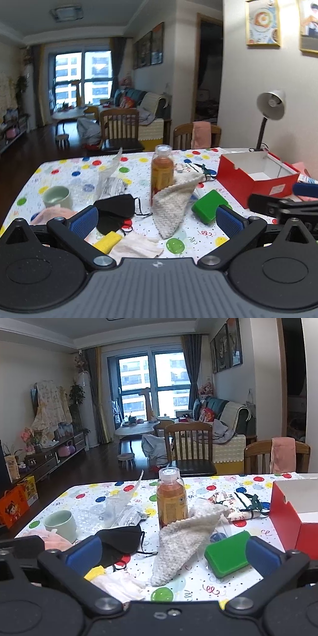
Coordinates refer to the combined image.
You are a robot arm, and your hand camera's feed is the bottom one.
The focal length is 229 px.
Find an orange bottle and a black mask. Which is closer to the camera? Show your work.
Orange bottle: at (172, 502), depth ~ 46.4 cm
Black mask: at (118, 542), depth ~ 51.5 cm
Depths: 46.4 < 51.5
Answer: orange bottle
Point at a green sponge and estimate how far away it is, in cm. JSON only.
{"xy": [227, 554], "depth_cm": 42.2}
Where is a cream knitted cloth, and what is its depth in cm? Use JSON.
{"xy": [179, 545], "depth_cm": 44.9}
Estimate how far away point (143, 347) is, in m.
4.344
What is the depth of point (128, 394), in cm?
488.1
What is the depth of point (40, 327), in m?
2.553
